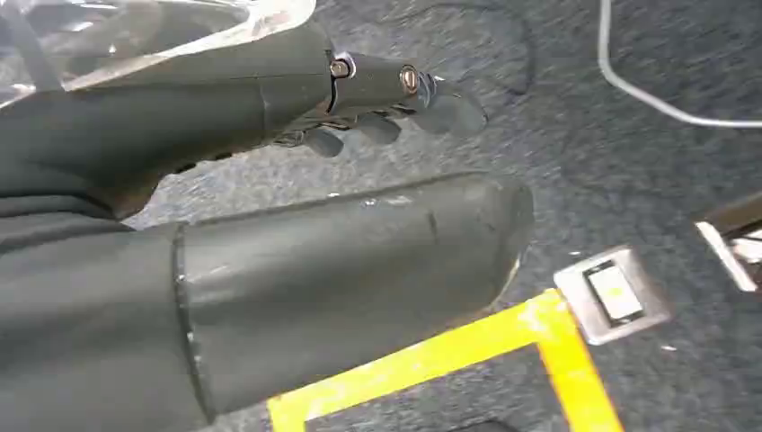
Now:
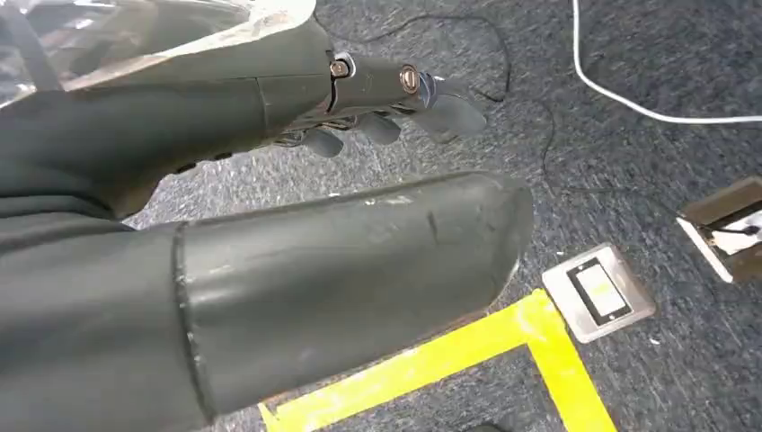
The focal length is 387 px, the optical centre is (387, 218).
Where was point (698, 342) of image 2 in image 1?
[714, 350]
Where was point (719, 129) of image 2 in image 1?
[747, 133]
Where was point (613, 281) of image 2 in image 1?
[630, 283]
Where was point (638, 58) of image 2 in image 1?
[667, 56]
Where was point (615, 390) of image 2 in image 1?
[625, 394]
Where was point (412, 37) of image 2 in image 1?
[434, 25]
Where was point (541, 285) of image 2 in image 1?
[553, 285]
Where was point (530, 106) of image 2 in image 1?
[552, 101]
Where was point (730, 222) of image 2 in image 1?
[755, 230]
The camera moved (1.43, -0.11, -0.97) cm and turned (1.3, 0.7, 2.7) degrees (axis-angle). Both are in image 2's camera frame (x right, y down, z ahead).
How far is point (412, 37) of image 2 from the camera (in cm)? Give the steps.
In image 1: (434, 25)
Lens distortion: small
Corrected for the turn = (434, 25) rotated by (-1.3, -0.7, -2.7) degrees = (420, 34)
Disparity in x = 420 - 412 = 8 px, too small to triangulate
Depth by eye ≈ 78.6 cm
